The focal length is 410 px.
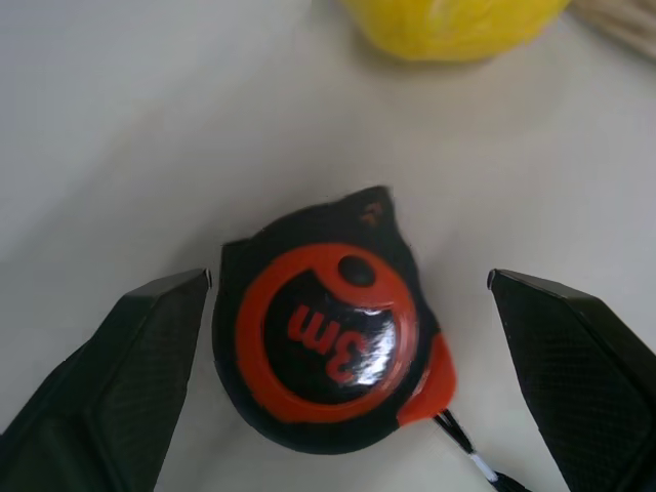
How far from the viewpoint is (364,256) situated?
0.092 meters

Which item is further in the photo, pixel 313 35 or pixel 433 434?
pixel 313 35

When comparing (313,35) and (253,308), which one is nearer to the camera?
(253,308)

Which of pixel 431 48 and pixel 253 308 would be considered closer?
pixel 253 308

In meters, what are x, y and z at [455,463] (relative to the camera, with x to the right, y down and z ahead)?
(0.036, 0.059, 0.108)

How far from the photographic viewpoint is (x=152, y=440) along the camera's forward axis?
6.7cm

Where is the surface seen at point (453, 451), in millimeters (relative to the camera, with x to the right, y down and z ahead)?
(35, 56, 108)

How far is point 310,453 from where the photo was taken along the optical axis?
0.092 meters

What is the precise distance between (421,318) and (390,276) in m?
0.015

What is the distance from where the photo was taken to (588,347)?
0.066 meters

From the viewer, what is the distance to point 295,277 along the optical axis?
0.089 m

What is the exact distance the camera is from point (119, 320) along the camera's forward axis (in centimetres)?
6.7

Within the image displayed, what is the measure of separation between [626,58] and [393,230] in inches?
5.29

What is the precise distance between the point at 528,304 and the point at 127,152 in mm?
131

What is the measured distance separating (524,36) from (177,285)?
120 millimetres

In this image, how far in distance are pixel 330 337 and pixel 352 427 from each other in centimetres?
2.3

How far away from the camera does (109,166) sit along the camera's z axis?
0.450 ft

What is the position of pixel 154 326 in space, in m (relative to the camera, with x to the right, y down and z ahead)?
(-0.029, 0.014, 0.069)

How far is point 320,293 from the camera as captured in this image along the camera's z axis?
88mm

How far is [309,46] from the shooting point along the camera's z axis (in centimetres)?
15.4

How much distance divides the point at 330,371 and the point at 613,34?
6.64 inches
